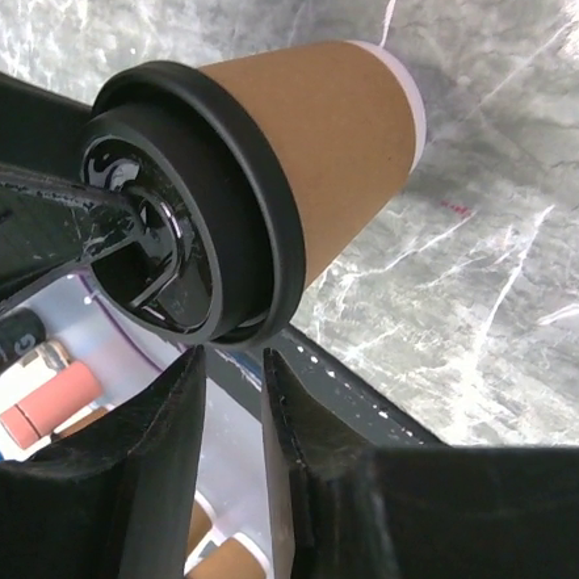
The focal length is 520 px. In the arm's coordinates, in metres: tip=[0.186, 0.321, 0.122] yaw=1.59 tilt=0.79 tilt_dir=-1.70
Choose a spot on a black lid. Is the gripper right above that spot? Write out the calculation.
Black lid: at (215, 260)
Spot straight below the gripper: (254, 344)
Offset right in the image ≈ -0.002 m
Offset up in the image ≈ 0.037 m
Image right, in the arm's axes = (cos(yaw), sin(yaw)) = (cos(1.59), sin(1.59)) = (-0.019, 1.000)
Image up, in the arm's axes = (-sin(yaw), cos(yaw)) = (-1.000, -0.019)
Move = offset right × image right + offset up × image up = -0.002 × (-0.019, 1.000) + 0.037 × (-1.000, -0.019) = (-0.037, -0.003) m
Goal = tip + move = (0.186, 0.321) + (-0.037, -0.003) = (0.149, 0.318) m
Length of the move = √((-0.037)² + (-0.003)²) = 0.037 m
Lined up (within 0.02 m)? 0.037 ≥ 0.02, so no
